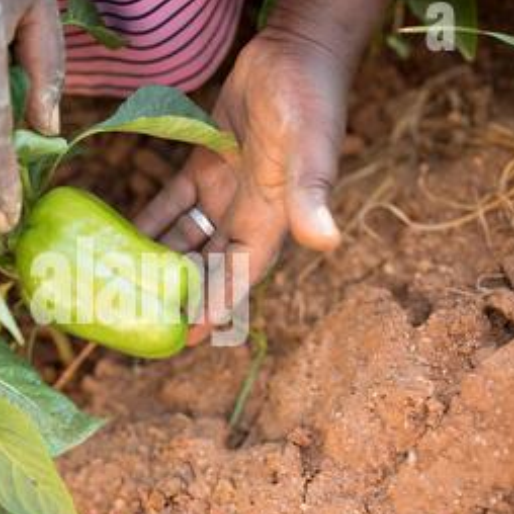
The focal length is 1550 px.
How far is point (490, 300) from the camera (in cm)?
80.4
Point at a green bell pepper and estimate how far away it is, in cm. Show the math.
Location: (104, 276)
Edges: (25, 221), (185, 334)
Apparent span = sqrt((185 - 25)^2 + (334 - 221)^2) = 196 px
True span: about 9.7 cm
Depth = focal length * true span / apparent span = 1550 * 9.7 / 196 = 76.7 cm
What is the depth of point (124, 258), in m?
0.765
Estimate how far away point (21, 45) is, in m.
0.736
